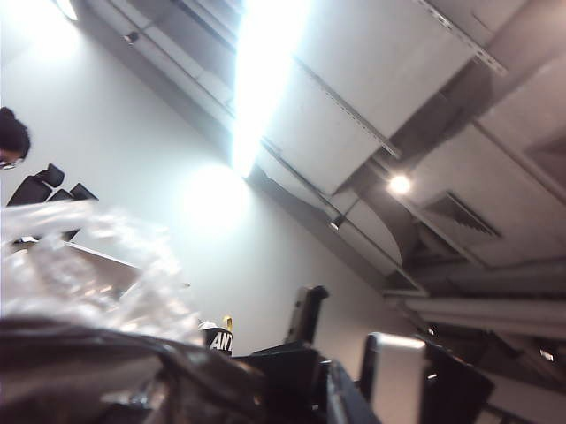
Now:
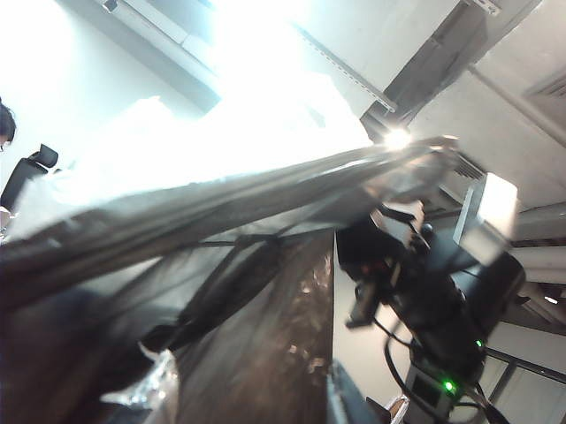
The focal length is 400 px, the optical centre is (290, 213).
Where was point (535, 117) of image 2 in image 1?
[536, 173]
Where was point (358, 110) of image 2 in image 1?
[363, 154]
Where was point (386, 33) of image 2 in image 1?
[396, 84]
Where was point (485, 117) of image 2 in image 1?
[486, 170]
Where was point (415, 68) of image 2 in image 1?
[420, 118]
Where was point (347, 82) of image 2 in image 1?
[354, 127]
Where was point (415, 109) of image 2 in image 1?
[417, 156]
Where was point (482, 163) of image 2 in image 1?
[482, 213]
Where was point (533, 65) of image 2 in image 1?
[536, 124]
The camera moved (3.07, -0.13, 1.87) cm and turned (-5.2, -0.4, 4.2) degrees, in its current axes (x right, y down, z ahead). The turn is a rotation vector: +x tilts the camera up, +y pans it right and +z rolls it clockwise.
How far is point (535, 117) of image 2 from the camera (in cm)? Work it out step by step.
Same point in image 1: (536, 173)
Lens distortion: small
With the camera's turn undone = (536, 173) rotated by (5.2, 0.4, -4.2) degrees = (539, 117)
Parallax in x = 539 - 535 = 4 px, too small to triangulate
Depth by eye ≈ 257.8 cm
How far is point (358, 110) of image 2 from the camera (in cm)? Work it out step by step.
Same point in image 1: (363, 154)
Lens distortion: small
With the camera's turn undone = (363, 154) rotated by (5.2, 0.4, -4.2) degrees = (361, 111)
Parallax in x = 361 - 358 = 3 px, too small to triangulate
Depth by eye ≈ 304.6 cm
